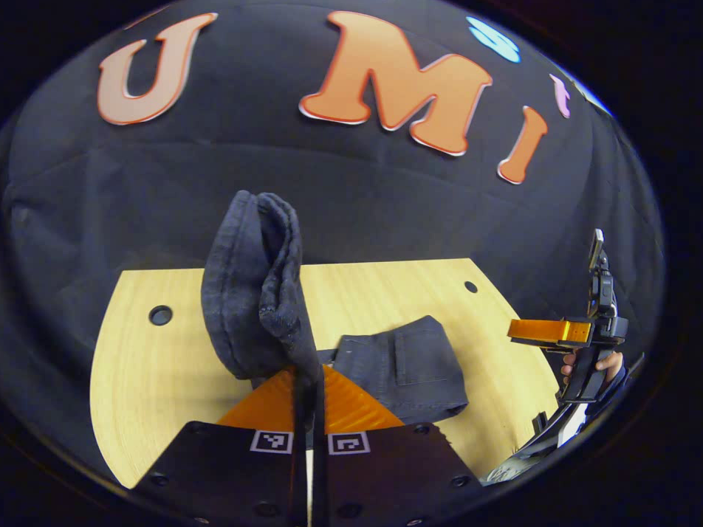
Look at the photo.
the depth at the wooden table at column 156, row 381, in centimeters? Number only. 26.2
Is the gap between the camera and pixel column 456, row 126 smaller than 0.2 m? Nope
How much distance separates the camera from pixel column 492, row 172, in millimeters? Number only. 499
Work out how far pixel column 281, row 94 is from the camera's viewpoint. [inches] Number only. 11.0
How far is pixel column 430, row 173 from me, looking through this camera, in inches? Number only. 19.3
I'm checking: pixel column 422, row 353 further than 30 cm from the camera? Yep
